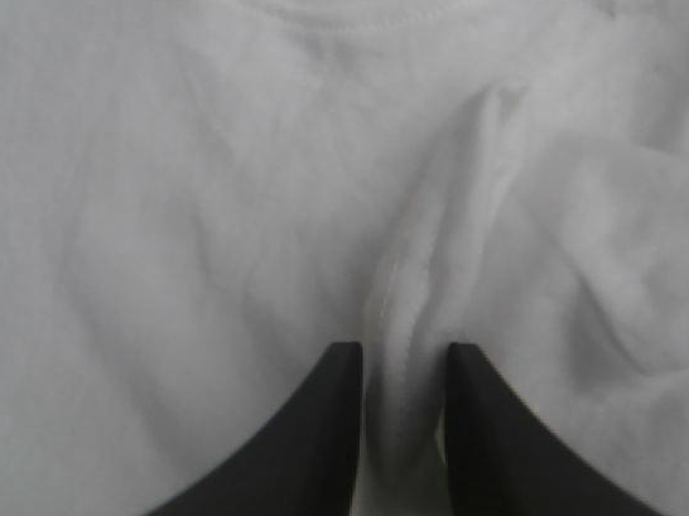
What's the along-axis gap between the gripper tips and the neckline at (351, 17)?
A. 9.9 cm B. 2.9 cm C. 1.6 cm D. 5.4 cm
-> D
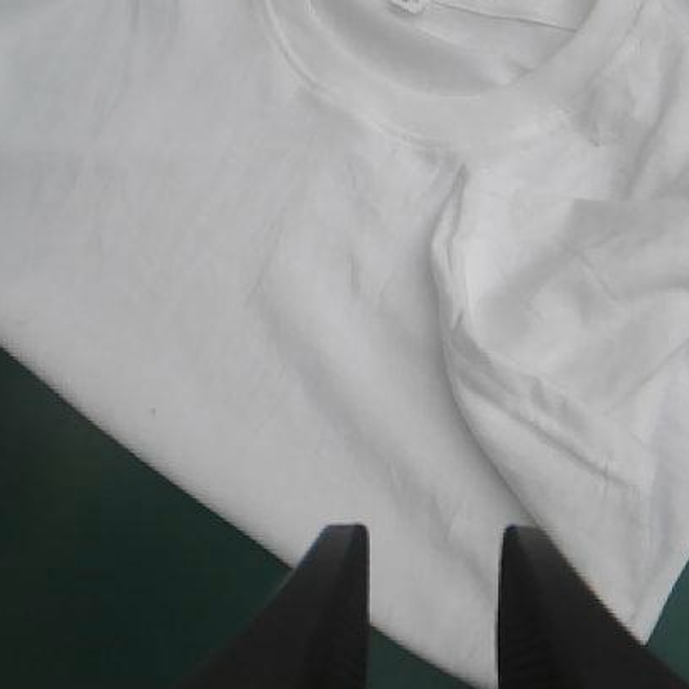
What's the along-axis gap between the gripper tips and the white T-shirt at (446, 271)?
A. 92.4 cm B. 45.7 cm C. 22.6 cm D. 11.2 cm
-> C
